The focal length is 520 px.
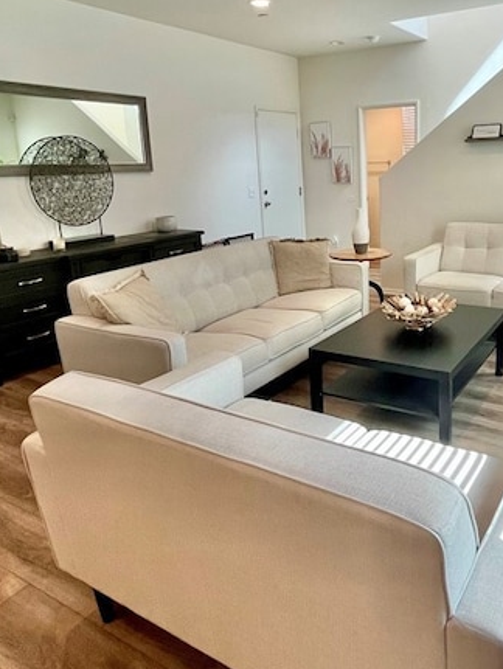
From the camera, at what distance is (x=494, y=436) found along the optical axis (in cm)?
252

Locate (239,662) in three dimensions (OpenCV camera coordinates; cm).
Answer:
(-1, 76, 135)

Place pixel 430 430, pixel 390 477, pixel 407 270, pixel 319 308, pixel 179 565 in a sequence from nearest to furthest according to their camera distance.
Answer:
pixel 390 477, pixel 179 565, pixel 430 430, pixel 319 308, pixel 407 270

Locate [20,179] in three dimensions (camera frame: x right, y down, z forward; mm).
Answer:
(-1648, -1181, 4101)

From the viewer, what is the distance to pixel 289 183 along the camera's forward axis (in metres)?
6.28

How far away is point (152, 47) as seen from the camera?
4.70m

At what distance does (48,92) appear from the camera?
4085mm

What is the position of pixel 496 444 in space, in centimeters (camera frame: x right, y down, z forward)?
(120, 53, 245)

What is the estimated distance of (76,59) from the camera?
167 inches

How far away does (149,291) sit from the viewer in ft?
9.79

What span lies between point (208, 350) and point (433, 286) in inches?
81.5

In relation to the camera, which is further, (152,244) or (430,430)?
(152,244)

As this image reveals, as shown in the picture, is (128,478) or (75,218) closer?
(128,478)

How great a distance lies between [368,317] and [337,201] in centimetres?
342

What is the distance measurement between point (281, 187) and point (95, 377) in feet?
16.6

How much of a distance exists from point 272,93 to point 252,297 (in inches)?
135

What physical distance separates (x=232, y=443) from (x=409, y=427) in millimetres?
1801

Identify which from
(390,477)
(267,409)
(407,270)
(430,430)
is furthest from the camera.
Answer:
(407,270)

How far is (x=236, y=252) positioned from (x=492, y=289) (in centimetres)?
192

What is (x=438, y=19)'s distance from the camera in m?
4.66

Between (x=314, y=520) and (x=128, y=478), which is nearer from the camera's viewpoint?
(x=314, y=520)

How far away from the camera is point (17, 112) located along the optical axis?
3.98 meters

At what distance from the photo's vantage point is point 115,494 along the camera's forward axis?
4.72 feet
